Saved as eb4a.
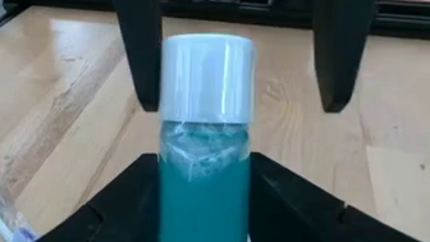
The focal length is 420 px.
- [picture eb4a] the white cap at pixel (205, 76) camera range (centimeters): 9
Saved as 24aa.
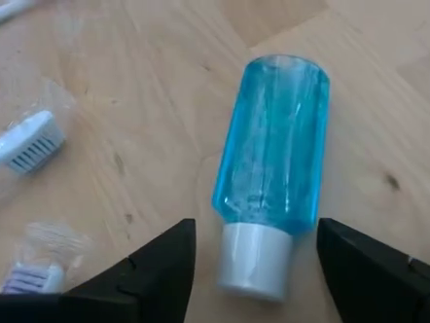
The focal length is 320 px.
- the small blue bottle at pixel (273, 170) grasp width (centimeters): 4
